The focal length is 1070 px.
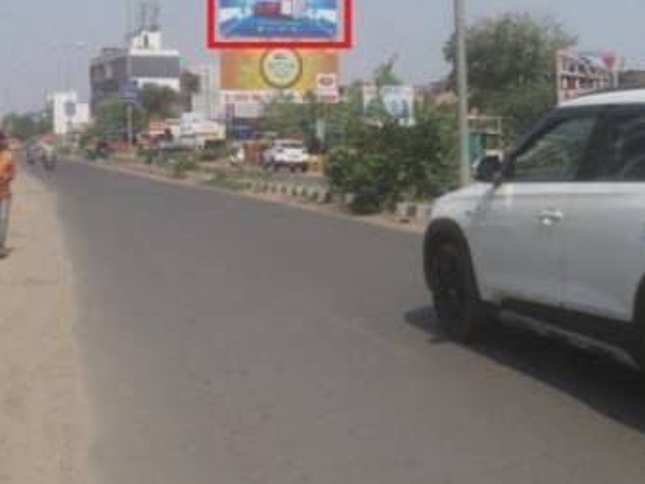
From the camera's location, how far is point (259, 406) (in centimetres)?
640

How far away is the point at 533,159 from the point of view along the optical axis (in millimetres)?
6788

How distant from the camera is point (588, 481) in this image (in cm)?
492

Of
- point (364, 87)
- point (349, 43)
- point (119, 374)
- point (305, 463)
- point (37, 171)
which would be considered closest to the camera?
point (305, 463)

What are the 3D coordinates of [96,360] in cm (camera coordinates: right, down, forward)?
(-165, 86, 788)

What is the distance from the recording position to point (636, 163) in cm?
569

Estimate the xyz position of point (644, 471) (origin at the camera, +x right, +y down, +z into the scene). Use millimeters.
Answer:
(1462, 1038, 4999)

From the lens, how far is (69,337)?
8.82 m

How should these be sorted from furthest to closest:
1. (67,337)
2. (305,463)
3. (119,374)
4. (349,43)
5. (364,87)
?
(349,43) > (364,87) > (67,337) > (119,374) > (305,463)

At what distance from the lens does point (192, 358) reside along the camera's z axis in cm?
780

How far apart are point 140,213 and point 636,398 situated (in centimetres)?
1841

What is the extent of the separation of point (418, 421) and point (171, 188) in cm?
3198

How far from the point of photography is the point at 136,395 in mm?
6789

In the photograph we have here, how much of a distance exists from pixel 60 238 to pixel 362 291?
8.50m

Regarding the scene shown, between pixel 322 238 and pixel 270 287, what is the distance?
5701 mm

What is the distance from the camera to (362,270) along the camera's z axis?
12479 millimetres

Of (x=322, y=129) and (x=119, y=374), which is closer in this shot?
(x=119, y=374)

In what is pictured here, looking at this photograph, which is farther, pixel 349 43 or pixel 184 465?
pixel 349 43

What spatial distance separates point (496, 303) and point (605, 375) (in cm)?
82

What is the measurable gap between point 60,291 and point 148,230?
7.60 m

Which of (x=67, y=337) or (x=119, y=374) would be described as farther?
(x=67, y=337)

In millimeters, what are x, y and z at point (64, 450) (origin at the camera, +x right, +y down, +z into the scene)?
(-1348, 1081, 5651)

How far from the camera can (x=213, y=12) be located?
35485 mm
